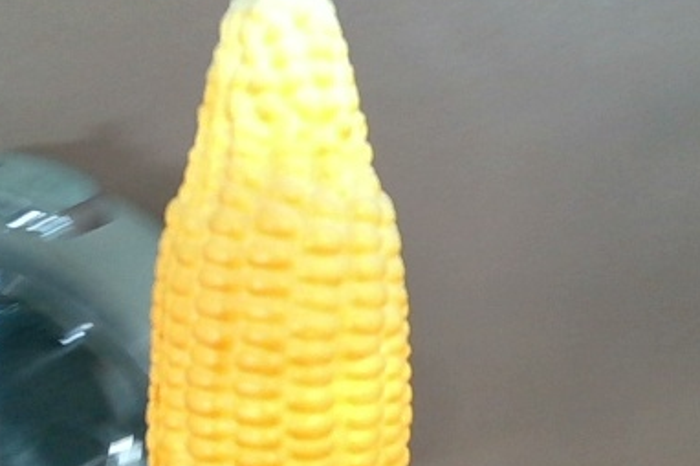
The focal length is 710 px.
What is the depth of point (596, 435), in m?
0.40
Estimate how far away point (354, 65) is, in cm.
34.2
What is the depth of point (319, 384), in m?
0.11
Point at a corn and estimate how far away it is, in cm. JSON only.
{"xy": [279, 408], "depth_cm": 11.0}
